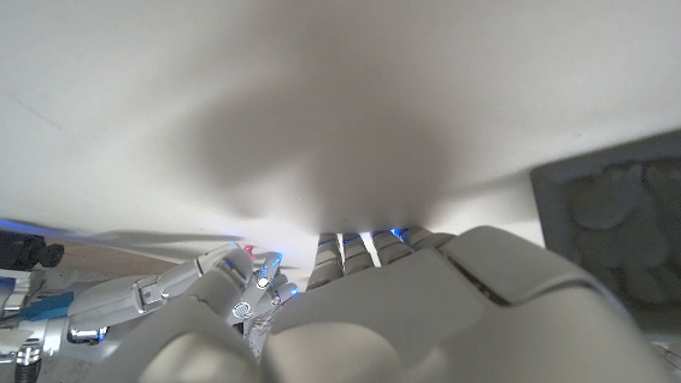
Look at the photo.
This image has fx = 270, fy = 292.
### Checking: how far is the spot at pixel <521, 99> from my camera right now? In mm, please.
Maybe 62 millimeters.

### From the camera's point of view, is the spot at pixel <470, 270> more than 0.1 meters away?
Nope

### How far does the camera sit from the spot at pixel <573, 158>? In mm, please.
75 millimeters or so.

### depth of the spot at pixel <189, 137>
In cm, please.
Its depth is about 9.0 centimeters.

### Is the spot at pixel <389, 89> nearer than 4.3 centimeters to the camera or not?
Nope

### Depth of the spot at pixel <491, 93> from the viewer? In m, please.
Close to 0.061 meters.

